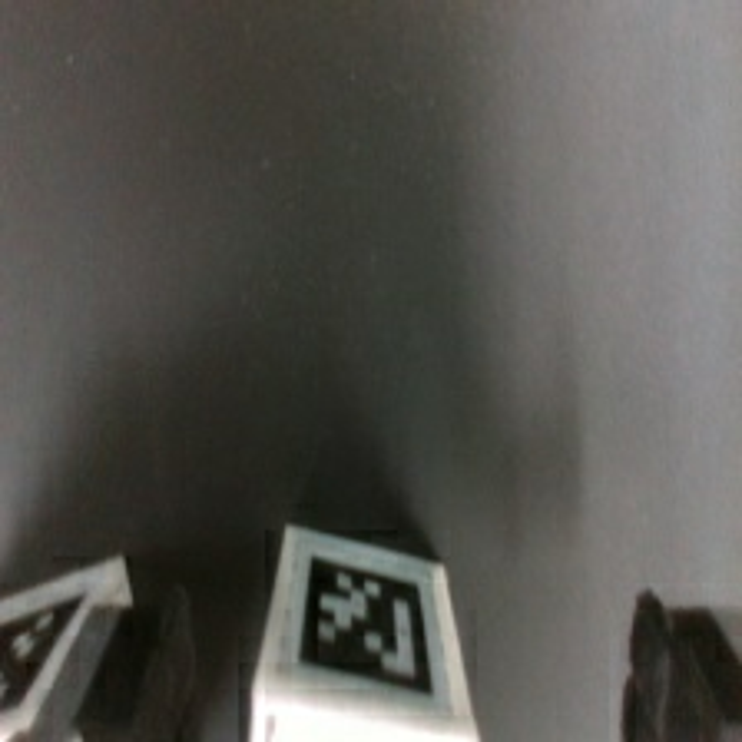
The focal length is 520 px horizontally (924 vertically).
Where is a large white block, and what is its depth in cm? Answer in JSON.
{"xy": [362, 644], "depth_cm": 8.2}
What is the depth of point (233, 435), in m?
0.097
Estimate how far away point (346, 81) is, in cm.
9.0
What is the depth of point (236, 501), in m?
0.098
